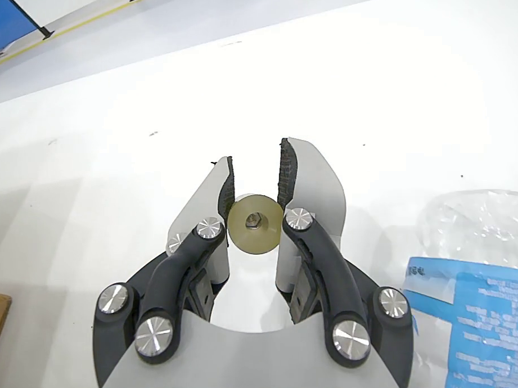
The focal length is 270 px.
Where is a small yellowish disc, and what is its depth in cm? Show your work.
Location: (253, 230)
Opposite edges: (250, 254), (258, 195)
Size in pixels = sqrt((258 - 250)^2 + (254 - 195)^2) = 60 px
Actual size: about 2.5 cm
Depth = focal length * actual size / size in pixels = 270 * 2.5 / 60 = 11.2 cm
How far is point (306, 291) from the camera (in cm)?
7.5
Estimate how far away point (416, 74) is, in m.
0.212
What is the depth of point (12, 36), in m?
2.950
